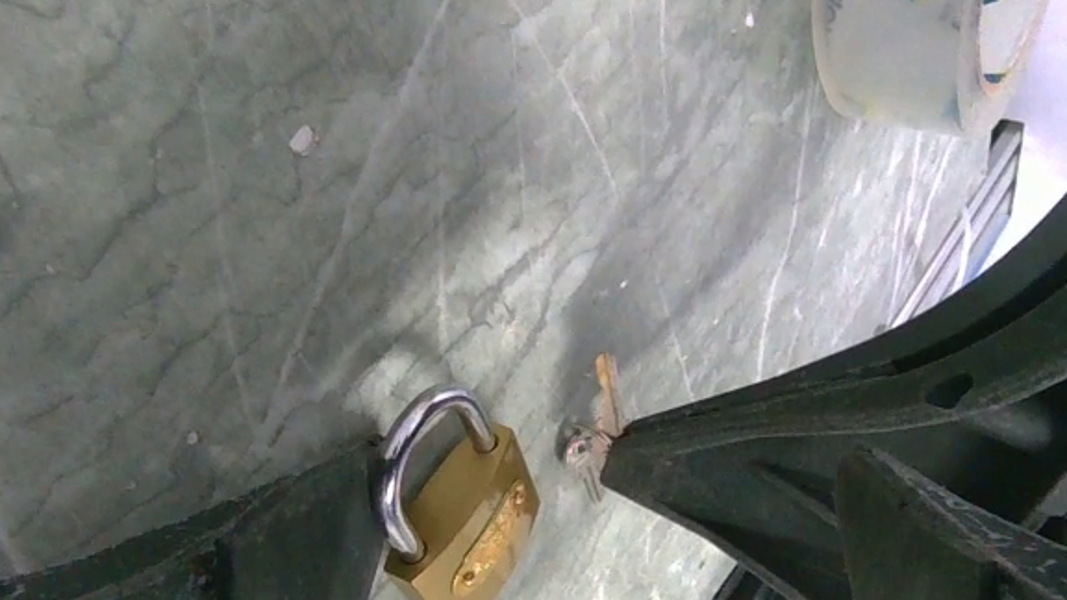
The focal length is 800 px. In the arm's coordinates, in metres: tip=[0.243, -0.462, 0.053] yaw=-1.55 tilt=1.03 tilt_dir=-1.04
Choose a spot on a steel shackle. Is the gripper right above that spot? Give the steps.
Steel shackle: at (443, 399)
Spot straight below the gripper: (488, 403)
Gap right in the image: about -0.011 m
Gap up in the image: about 0.005 m
Image right, in the arm's axes = (cos(yaw), sin(yaw)) = (cos(-1.55), sin(-1.55)) = (0.021, -1.000)
Image up, in the arm's axes = (-sin(yaw), cos(yaw)) = (1.000, 0.021)
Move = gap right * image right + gap up * image up = -0.011 * (0.021, -1.000) + 0.005 * (1.000, 0.021) = (0.005, 0.011) m
New position = tip + move = (0.243, -0.462) + (0.005, 0.011) = (0.248, -0.451) m
Length of the move = sqrt(0.005^2 + 0.011^2) = 0.012 m
Lined up (within 0.02 m)? 0.012 < 0.02, so yes
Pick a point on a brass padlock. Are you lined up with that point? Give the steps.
Brass padlock: at (460, 532)
Spot straight below the gripper: (488, 403)
Gap right in the image: about -0.017 m
Gap up in the image: about -0.020 m
Image right, in the arm's axes = (cos(yaw), sin(yaw)) = (cos(-1.55), sin(-1.55)) = (0.021, -1.000)
Image up, in the arm's axes = (-sin(yaw), cos(yaw)) = (1.000, 0.021)
Move = gap right * image right + gap up * image up = -0.017 * (0.021, -1.000) + (-0.020) * (1.000, 0.021) = (-0.020, 0.017) m
New position = tip + move = (0.243, -0.462) + (-0.020, 0.017) = (0.223, -0.445) m
Length of the move = sqrt((-0.020)^2 + 0.017^2) = 0.026 m
Lined up (within 0.02 m)? 0.026 >= 0.02, so no
